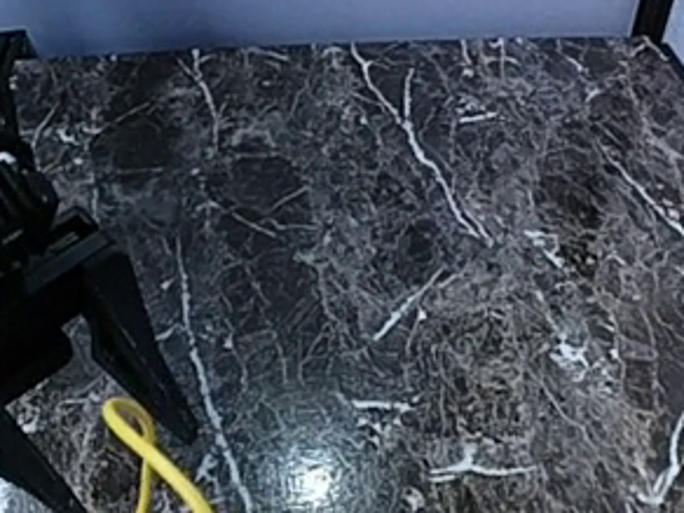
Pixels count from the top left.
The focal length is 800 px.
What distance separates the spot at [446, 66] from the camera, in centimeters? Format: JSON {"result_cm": 78.7}
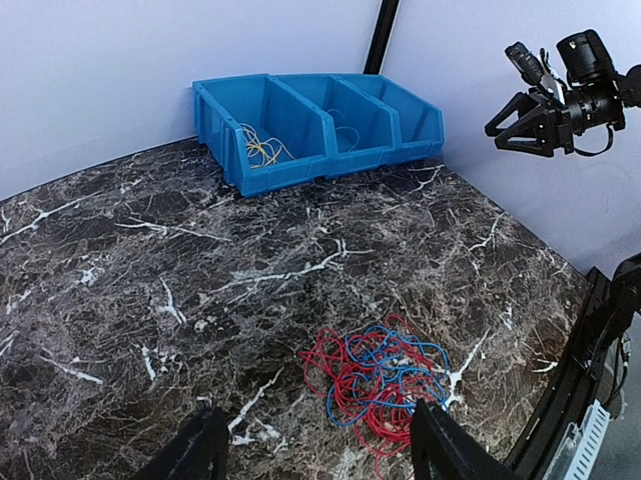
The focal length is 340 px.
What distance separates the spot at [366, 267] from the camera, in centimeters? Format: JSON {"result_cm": 45.1}
